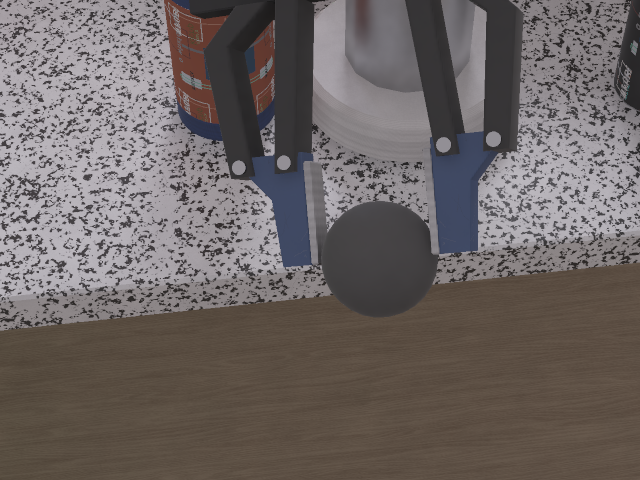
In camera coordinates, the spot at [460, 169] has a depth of 15.7 inches.
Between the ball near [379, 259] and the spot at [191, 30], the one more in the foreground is the ball near [379, 259].
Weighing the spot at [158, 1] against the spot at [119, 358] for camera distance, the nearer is the spot at [158, 1].
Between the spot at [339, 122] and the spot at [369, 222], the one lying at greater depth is the spot at [339, 122].
